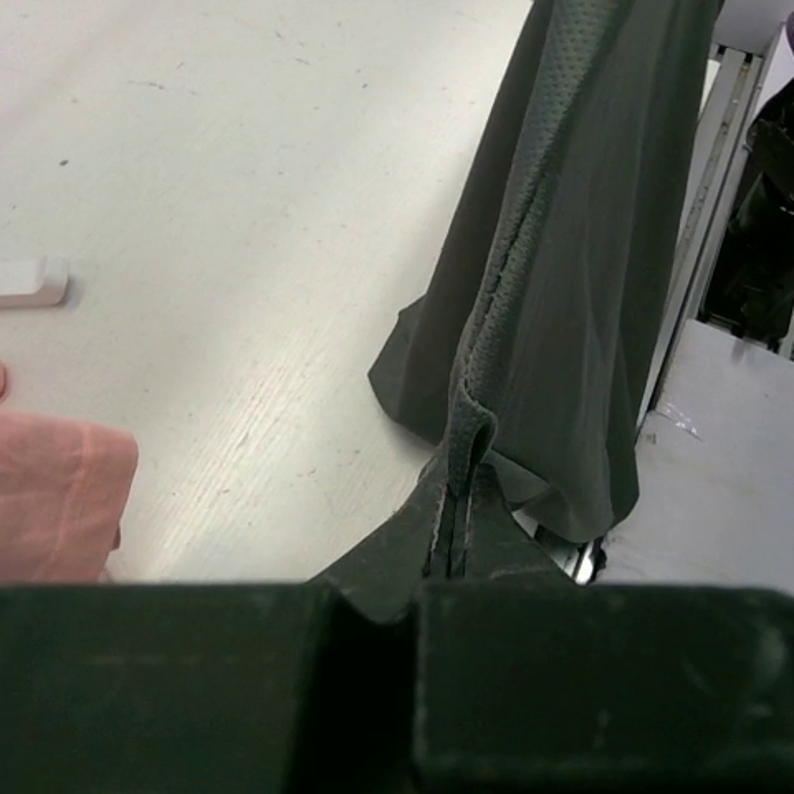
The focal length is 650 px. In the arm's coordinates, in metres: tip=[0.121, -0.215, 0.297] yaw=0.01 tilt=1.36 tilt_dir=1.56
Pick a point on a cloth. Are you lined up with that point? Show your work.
Cloth: at (50, 478)
Going straight down, the gripper lands at: (465, 476)
Error right in the picture ≈ -0.156 m
Error up in the picture ≈ 0.033 m
Picture right, in the arm's axes = (cos(yaw), sin(yaw)) = (cos(0.01), sin(0.01)) = (1.000, 0.010)
Picture up, in the arm's axes = (-sin(yaw), cos(yaw)) = (-0.010, 1.000)
Move = error right × picture right + error up × picture up = -0.156 × (1.000, 0.010) + 0.033 × (-0.010, 1.000) = (-0.156, 0.031) m
New position = tip + move = (0.121, -0.215) + (-0.156, 0.031) = (-0.035, -0.184) m
Length of the move = √((-0.156)² + 0.031²) = 0.159 m
Lined up (within 0.02 m)? 0.159 ≥ 0.02, so no
